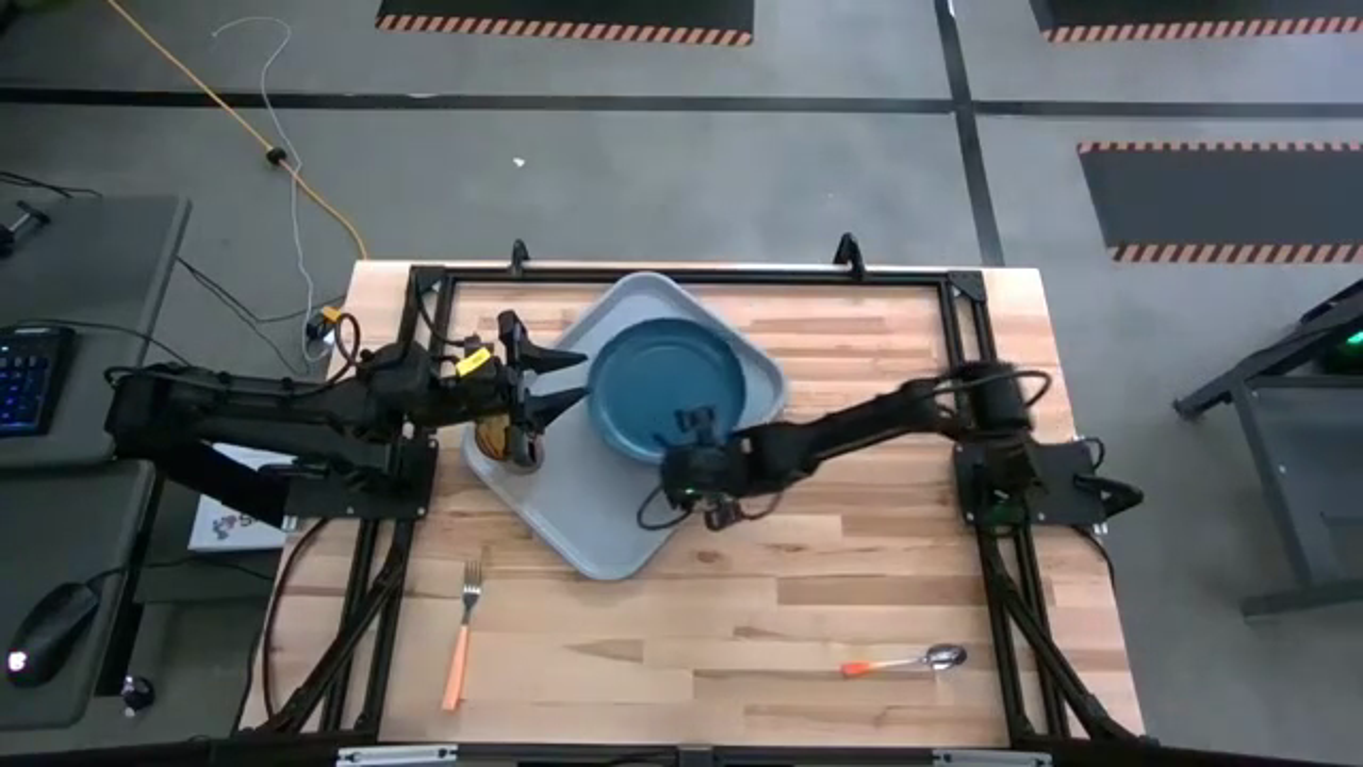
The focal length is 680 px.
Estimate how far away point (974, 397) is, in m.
0.712
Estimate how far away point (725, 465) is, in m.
0.813
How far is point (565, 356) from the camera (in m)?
0.782
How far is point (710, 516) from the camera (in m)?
0.945
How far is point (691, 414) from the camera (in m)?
0.927
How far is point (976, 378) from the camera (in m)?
0.711
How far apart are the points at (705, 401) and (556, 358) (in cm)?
24.2
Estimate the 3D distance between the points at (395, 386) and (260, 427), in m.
0.265
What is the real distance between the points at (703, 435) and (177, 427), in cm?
61.5
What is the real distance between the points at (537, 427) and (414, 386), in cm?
13.8
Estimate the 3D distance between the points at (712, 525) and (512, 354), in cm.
36.7
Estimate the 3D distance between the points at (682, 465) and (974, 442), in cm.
32.3
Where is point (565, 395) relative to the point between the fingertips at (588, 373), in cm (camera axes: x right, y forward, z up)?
-2.4, -1.7, -2.4
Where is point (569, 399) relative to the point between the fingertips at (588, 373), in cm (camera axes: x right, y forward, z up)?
-1.9, -1.6, -2.9
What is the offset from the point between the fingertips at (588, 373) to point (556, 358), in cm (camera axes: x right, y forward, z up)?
-3.7, 0.0, 1.7
